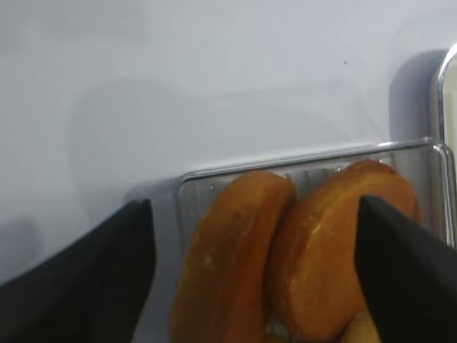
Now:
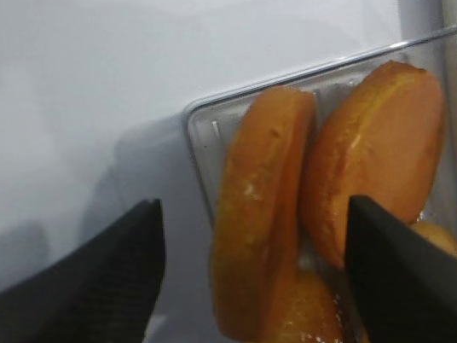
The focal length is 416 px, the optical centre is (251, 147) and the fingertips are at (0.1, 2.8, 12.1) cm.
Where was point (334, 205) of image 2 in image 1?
[293, 282]
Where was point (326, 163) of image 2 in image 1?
[289, 243]
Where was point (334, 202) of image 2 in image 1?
[293, 280]
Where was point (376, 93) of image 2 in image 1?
[341, 188]
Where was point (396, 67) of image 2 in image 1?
[368, 167]
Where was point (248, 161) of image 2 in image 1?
[211, 236]
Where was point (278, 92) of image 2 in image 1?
[252, 178]
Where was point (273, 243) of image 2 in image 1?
[223, 310]
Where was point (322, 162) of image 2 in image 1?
[287, 242]
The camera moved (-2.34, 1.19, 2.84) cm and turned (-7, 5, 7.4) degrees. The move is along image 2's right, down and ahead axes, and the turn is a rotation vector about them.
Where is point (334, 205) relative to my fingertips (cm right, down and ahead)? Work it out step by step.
In image 1: (293, 282)
Lens distortion: small
With the camera's turn undone = (293, 282) rotated by (7, -5, -7.4) degrees = (269, 223)
Shift in x = 269 - 334 = -65 px
Pixels from centre = 269 - 251 = 18 px
Depth = (focal length * move right - pixels from centre * move ahead) / shift = (416 * (-2.34) - 18 * 2.84) / (-65) = (-973.44 - 51.12) / (-65) = -1024.56 / (-65) = 15.8 cm
Right of the camera = (x - centre x) * depth / focal length = (334 - 251) * 15.8 / 416 = 3.2 cm
Down from the camera = (y - centre y) * depth / focal length = (205 - 147) * 15.8 / 416 = 2.2 cm
Offset = (right, down, depth) - fingertips = (3.2, 2.2, 15.8) - (0.1, 2.8, 12.1) = (3.1, -0.6, 3.7) cm
Between the fingers? no
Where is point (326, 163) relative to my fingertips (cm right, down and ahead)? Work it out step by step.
In image 1: (289, 243)
Lens distortion: small
With the camera's turn undone = (289, 243) rotated by (7, -5, -7.4) degrees = (261, 187)
Shift in x = 261 - 326 = -65 px
Pixels from centre = 261 - 251 = 10 px
Depth = (focal length * move right - pixels from centre * move ahead) / shift = (416 * (-2.34) - 10 * 2.84) / (-65) = (-973.44 - 28.4) / (-65) = -1001.84 / (-65) = 15.4 cm
Right of the camera = (x - centre x) * depth / focal length = (326 - 251) * 15.4 / 416 = 2.8 cm
Down from the camera = (y - centre y) * depth / focal length = (163 - 147) * 15.4 / 416 = 0.6 cm
Offset = (right, down, depth) - fingertips = (2.8, 0.6, 15.4) - (0.1, 2.8, 12.1) = (2.7, -2.2, 3.3) cm
Between the fingers? no
